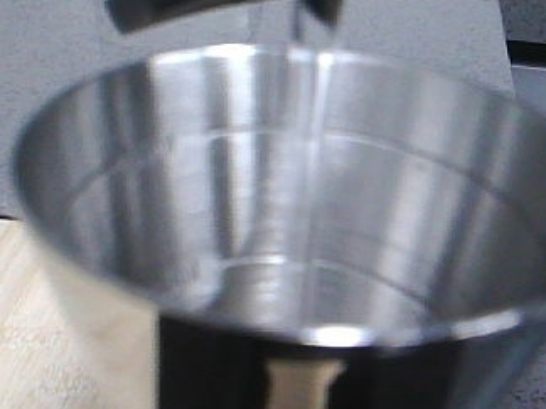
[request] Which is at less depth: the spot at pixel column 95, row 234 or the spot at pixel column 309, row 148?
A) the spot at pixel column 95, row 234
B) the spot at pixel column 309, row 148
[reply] A
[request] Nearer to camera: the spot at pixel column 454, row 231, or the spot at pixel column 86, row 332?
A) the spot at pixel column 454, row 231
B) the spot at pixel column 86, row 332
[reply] B
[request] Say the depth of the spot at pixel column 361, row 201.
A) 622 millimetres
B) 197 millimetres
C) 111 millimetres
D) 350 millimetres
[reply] C
